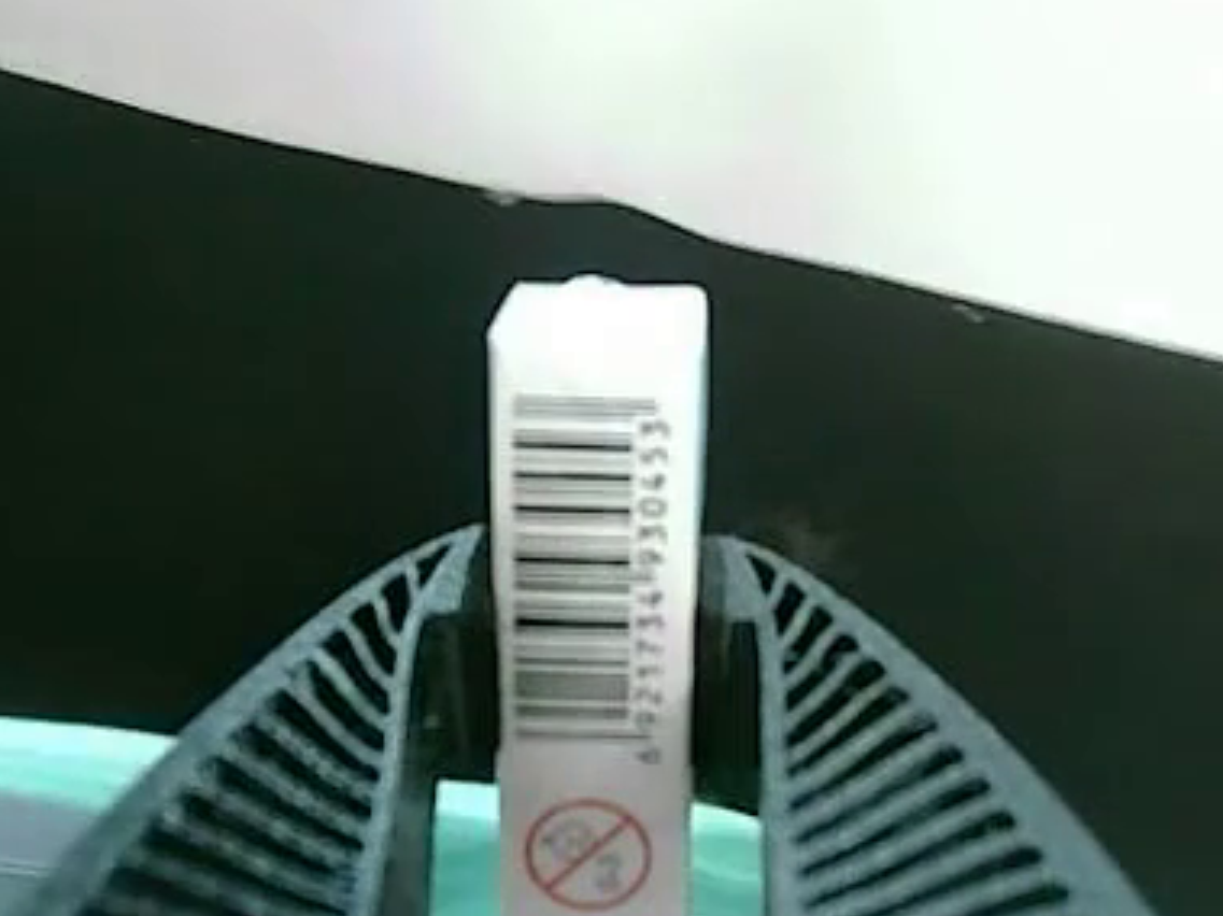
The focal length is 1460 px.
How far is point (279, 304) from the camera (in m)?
0.57
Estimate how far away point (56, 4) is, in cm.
65.5
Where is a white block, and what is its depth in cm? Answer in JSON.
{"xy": [598, 430], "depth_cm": 12.0}
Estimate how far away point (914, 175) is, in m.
0.50
